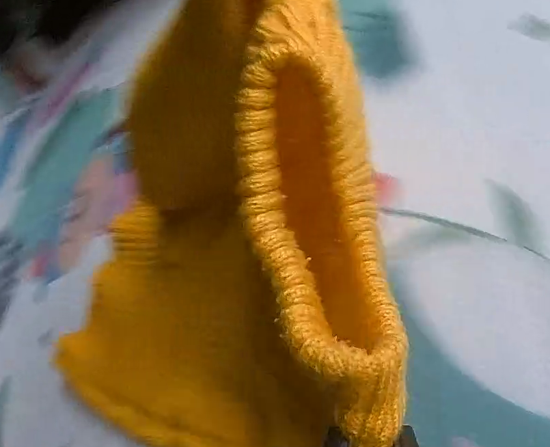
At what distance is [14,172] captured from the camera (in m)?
0.969

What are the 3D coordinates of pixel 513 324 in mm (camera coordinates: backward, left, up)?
(-198, -102, -42)

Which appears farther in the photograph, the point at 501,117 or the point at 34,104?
the point at 34,104

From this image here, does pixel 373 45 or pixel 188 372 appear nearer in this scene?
pixel 188 372

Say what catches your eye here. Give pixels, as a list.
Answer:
- yellow knitted garment (267, 184)

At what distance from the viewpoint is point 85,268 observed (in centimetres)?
49.1

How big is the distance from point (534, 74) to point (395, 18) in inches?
5.50

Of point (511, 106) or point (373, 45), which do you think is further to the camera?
point (373, 45)

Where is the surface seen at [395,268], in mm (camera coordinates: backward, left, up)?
(-253, -61, -22)

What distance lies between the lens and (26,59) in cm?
128.5

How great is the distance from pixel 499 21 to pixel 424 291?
0.635ft

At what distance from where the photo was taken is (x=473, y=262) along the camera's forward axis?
0.742ft

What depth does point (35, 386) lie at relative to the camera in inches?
18.38

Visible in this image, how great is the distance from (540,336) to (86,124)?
0.700 meters

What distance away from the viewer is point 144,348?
0.322 meters

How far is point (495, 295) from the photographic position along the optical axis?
0.693 feet

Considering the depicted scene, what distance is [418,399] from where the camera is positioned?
210 millimetres

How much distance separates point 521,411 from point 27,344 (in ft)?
1.718
